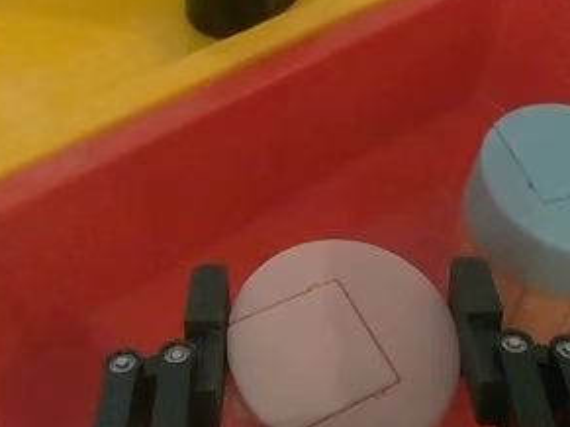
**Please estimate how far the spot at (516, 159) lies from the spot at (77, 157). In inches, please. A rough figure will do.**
4 in.

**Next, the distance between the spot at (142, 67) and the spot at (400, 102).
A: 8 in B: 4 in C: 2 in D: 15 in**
B: 4 in

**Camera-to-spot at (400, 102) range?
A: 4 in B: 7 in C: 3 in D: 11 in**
D: 11 in

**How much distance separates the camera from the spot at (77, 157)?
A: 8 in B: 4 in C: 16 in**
A: 8 in

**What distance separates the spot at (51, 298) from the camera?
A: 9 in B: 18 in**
A: 9 in

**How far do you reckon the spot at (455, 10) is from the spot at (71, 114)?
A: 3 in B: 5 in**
B: 5 in

